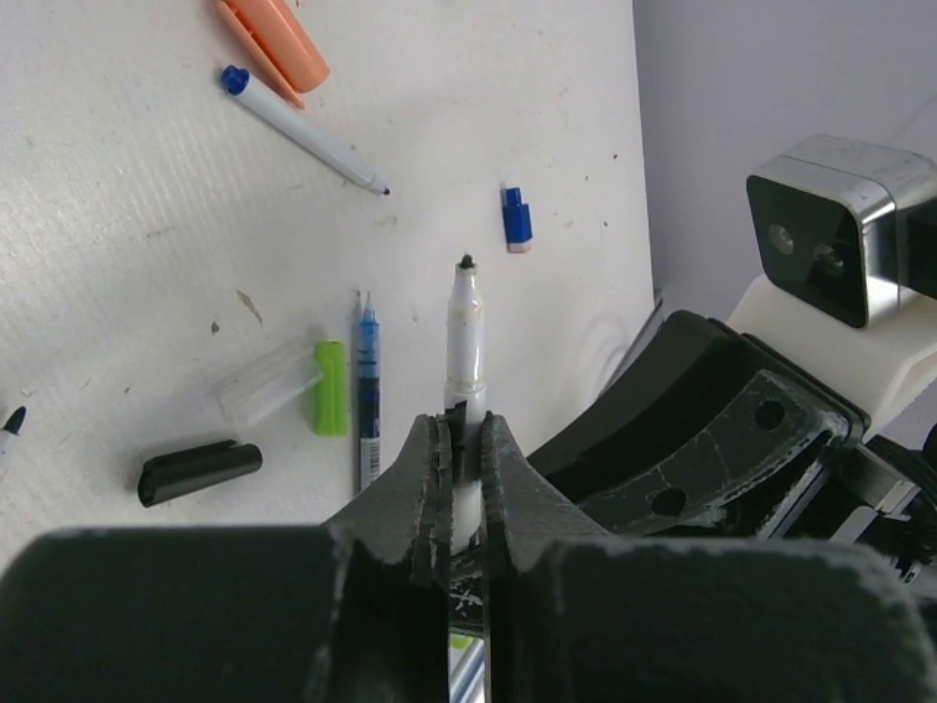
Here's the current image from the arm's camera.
Will a move to the left bring the gripper farther from the blue pen at pixel (369, 330)? Answer yes or no. Answer: No
To get the black cap at pixel (177, 475) over to the blue pen at pixel (369, 330), would it have to go right or left in the image? Answer: right
To put the light green pen cap at pixel (330, 352) at the black cap at pixel (177, 475), which way in the frame must it move? Answer with up or down. Answer: down
left or right: the light green pen cap at pixel (330, 352) position relative to gripper in the image? Answer: left
Which horizontal direction in the frame should the gripper slide to get away from the white pen at pixel (242, 87)? Answer: right
Is 20 cm forward too short, in the sense that the gripper's fingertips would stop short of the white pen at pixel (242, 87)? Answer yes or no. Answer: No
Does 7 cm of forward motion undershoot the blue pen at pixel (369, 330), in terms of where the gripper's fingertips end up? Answer yes or no. Answer: Yes
